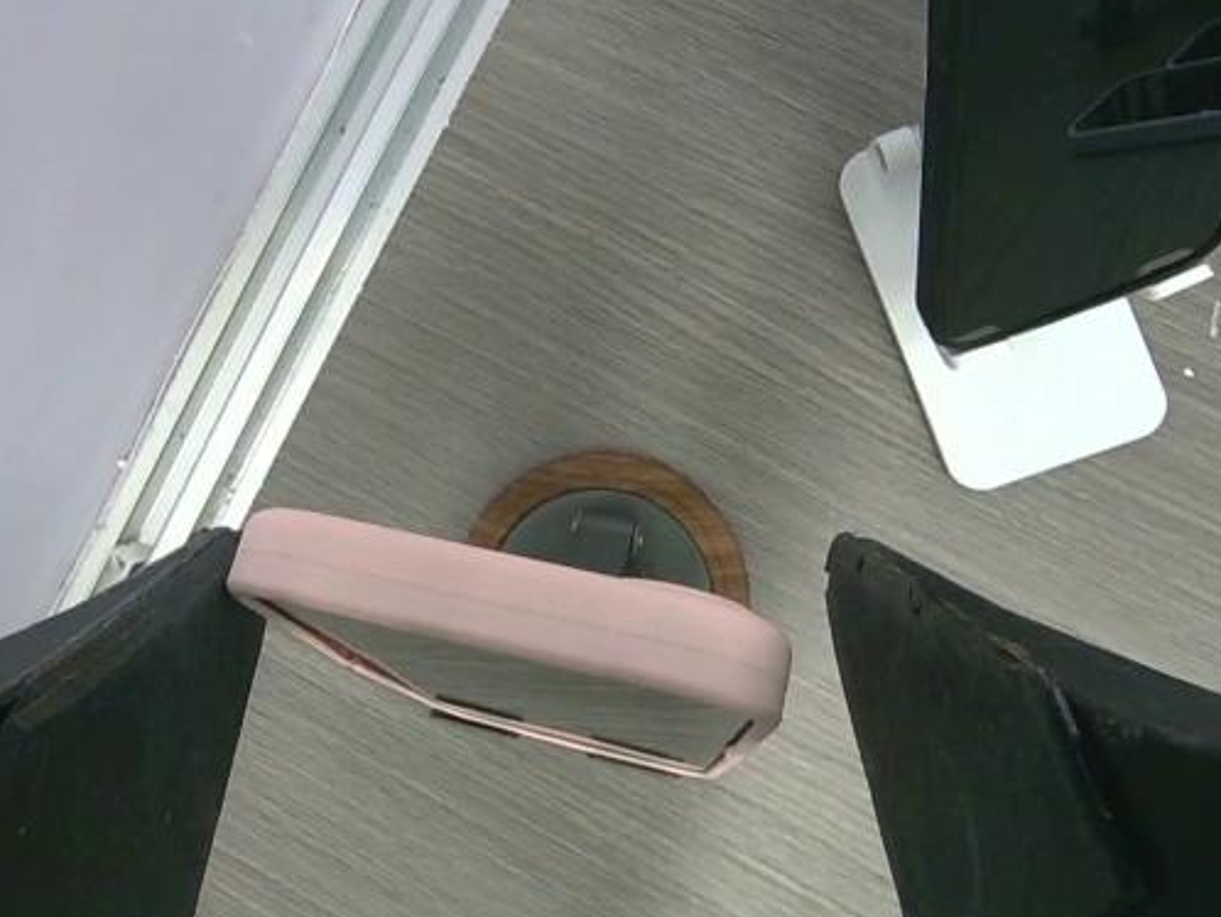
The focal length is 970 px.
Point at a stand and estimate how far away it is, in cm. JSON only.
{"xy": [1026, 405], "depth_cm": 28.6}
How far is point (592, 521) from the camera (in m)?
0.295
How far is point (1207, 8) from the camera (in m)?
0.169
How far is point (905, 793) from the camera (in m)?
0.116
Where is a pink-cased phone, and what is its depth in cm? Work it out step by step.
Location: (650, 675)
Opposite edges: (232, 573), (782, 706)
Size in pixels = √((782 − 232)² + (706 − 573)²) = 566 px
Real size ≈ 7.0 cm
Distance from the camera = focal length × real size / size in pixels = 970 × 7.0 / 566 = 12.0 cm
